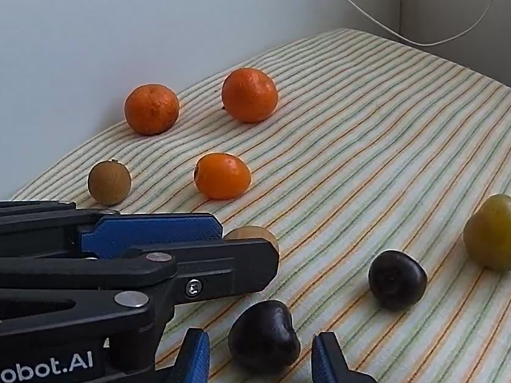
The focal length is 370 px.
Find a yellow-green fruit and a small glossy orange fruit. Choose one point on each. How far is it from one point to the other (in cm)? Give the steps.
Yellow-green fruit: pixel (497, 232), depth ≈ 13.4 cm
Small glossy orange fruit: pixel (221, 177), depth ≈ 18.3 cm
Offset across the image ≈ 12.2 cm
Depth offset = 18.3 − 13.4 = 4.9 cm
Straight-line distance = √(offset across the image² + depth offset²) = √(12.2² + 4.9²) = 13.1 cm
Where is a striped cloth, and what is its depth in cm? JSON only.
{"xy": [382, 144], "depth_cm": 21.2}
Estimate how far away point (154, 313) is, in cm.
7.2
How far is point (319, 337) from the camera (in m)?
0.115
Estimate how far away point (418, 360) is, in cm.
12.5
